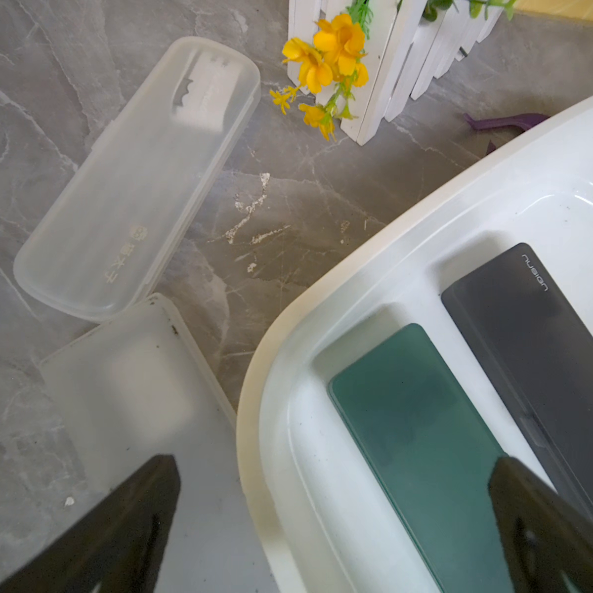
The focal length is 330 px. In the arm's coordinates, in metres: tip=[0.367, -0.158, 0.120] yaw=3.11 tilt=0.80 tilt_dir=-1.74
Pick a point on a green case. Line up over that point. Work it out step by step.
Green case: at (429, 447)
Going straight down, the gripper lands at: (302, 439)
Offset right in the image ≈ 0.071 m
Offset up in the image ≈ -0.004 m
Image right, in the arm's axes = (cos(yaw), sin(yaw)) = (cos(3.11), sin(3.11)) = (-1.000, 0.032)
Image up, in the arm's axes = (-sin(yaw), cos(yaw)) = (-0.032, -1.000)
Move = offset right × image right + offset up × image up = 0.071 × (-1.000, 0.032) + (-0.004) × (-0.032, -1.000) = (-0.071, 0.006) m
Target = tip + move = (0.367, -0.158) + (-0.071, 0.006) = (0.296, -0.152) m
Length of the move = √((-0.071)² + 0.006²) = 0.071 m
Lined up before the move (within 0.02 m)? 0.071 ≥ 0.02, so no
